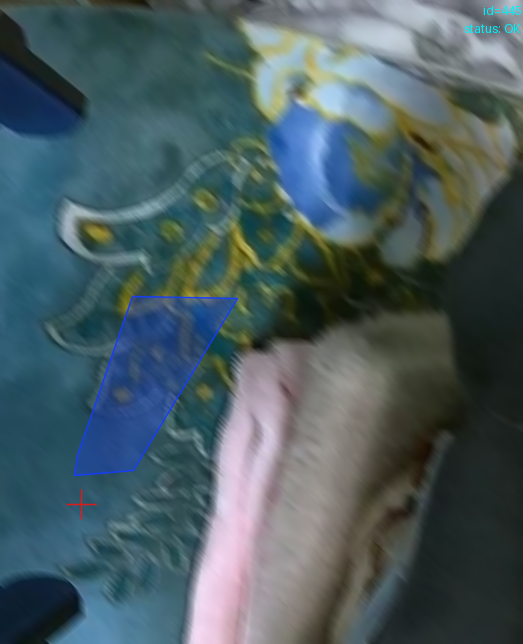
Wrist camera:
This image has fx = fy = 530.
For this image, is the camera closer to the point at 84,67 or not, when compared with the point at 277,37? yes
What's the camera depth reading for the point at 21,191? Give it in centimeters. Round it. 18 centimetres
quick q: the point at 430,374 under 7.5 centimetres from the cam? no
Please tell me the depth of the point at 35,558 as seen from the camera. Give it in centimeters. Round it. 21 centimetres
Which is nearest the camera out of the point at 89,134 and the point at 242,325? the point at 89,134
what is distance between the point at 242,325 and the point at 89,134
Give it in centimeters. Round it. 11 centimetres
